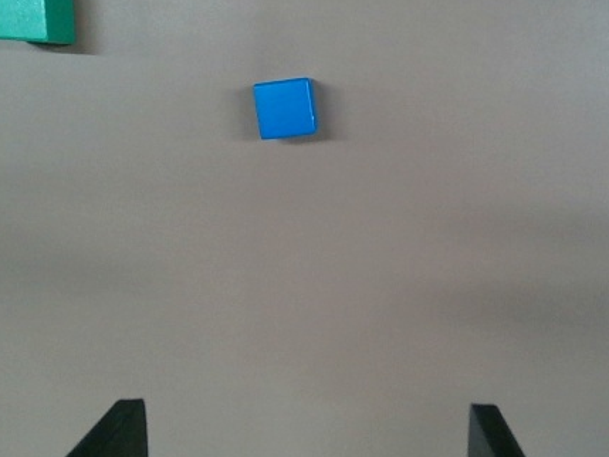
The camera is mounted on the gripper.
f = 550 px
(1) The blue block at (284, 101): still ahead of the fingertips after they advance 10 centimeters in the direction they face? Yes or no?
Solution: Yes.
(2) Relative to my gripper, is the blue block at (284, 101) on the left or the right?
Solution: left
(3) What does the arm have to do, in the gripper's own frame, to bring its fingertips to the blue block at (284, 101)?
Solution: Left: 4.4 centimeters, up: 12.3 centimeters, forward: 33.8 centimeters.
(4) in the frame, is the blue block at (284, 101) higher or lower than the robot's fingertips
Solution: Higher.
